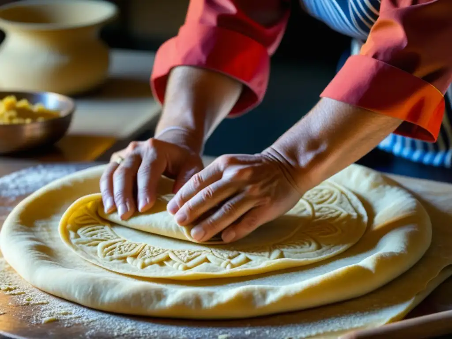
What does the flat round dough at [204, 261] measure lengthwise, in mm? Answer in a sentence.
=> The span of the flat round dough at [204, 261] along its longest direction is 411 millimeters.
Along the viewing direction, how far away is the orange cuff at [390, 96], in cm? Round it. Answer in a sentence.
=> Measured from the camera, the orange cuff at [390, 96] is 121 centimeters away.
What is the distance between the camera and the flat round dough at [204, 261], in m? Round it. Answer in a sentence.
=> The depth of the flat round dough at [204, 261] is 1.21 meters.
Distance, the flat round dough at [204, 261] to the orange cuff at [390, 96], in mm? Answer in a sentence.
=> A straight line from the flat round dough at [204, 261] to the orange cuff at [390, 96] would be 331 millimeters long.
